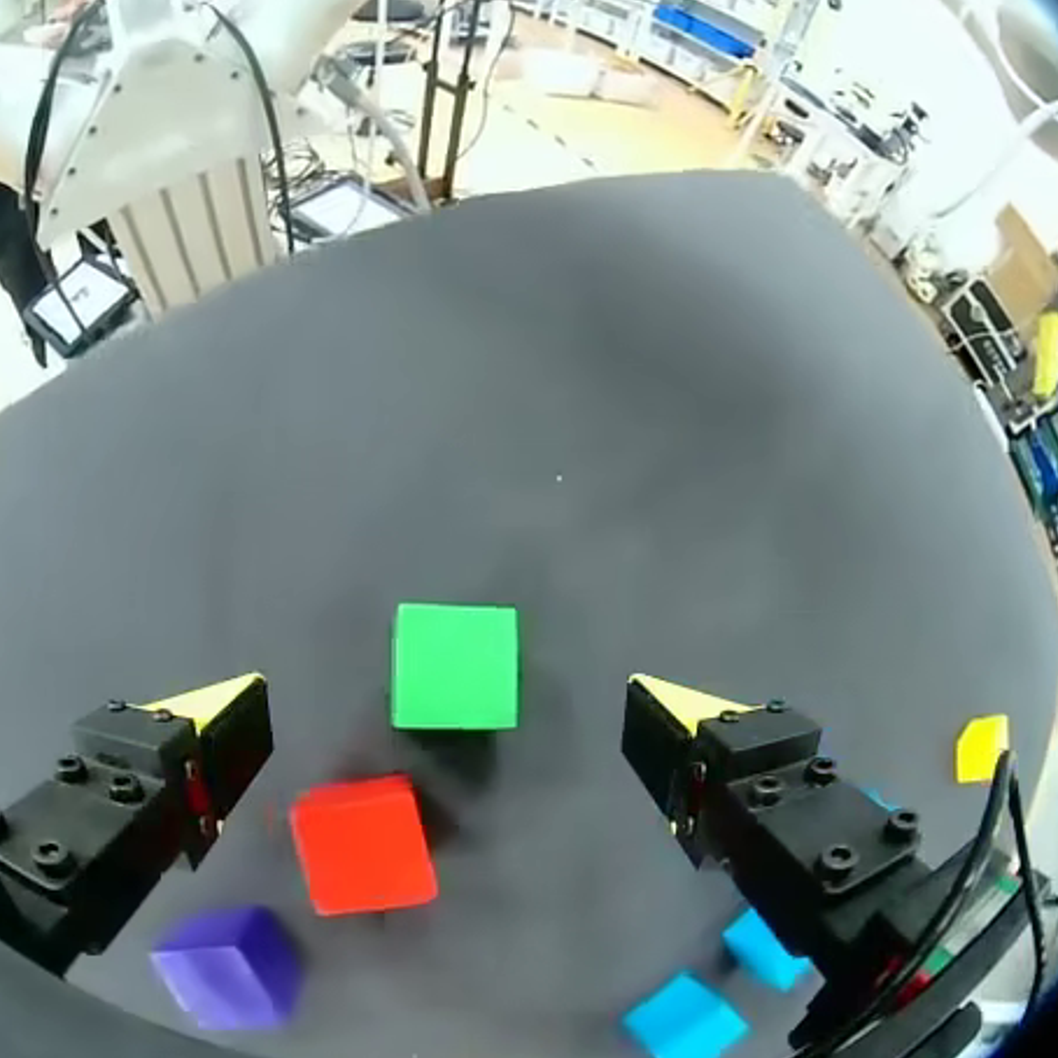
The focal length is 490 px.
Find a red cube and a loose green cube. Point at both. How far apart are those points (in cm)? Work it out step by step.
Red cube: at (360, 844), depth ≈ 9.3 cm
Loose green cube: at (453, 667), depth ≈ 11.2 cm
Difference across the image ≈ 4.5 cm
Depth difference = 11.2 - 9.3 = 1.9 cm
Total distance = sqrt(difference across the image^2 + depth difference^2) = sqrt(4.5^2 + 1.9^2) = 4.9 cm
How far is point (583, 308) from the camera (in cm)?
20.4
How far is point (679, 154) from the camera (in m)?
1.831
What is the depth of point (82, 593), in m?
0.130
